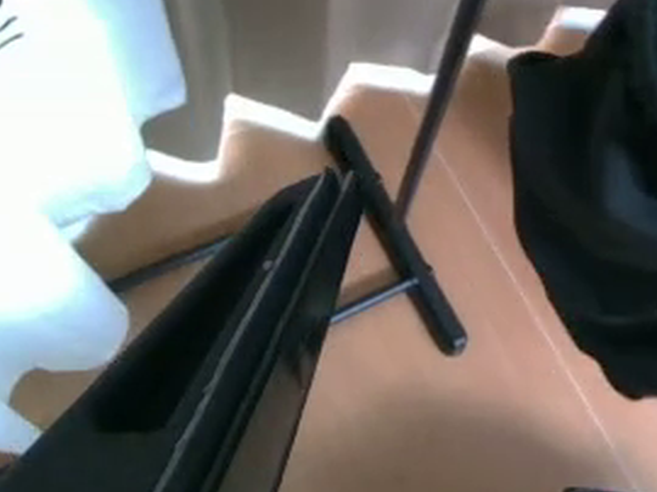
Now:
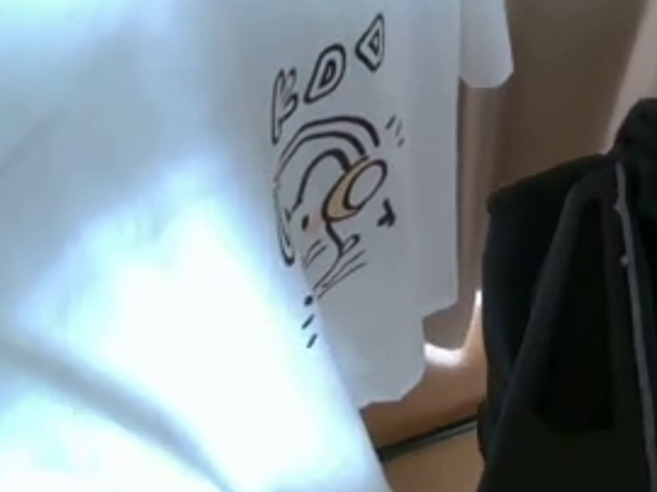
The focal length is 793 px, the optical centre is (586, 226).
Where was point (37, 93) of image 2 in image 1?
out of view
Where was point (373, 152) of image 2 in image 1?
out of view
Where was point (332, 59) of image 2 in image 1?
out of view
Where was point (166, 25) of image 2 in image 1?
out of view
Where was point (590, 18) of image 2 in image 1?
out of view
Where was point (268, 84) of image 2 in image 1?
out of view
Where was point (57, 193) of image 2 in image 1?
out of view
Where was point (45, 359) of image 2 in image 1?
out of view
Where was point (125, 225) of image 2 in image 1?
out of view
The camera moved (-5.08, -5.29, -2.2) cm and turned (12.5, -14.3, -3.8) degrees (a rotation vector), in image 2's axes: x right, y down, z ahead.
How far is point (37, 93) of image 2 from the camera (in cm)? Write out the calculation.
In image 1: out of view, so can't triangulate
Estimated depth ≈ 21.0 cm
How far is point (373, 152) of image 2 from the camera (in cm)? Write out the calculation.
In image 1: out of view, so can't triangulate
Estimated depth ≈ 52.7 cm
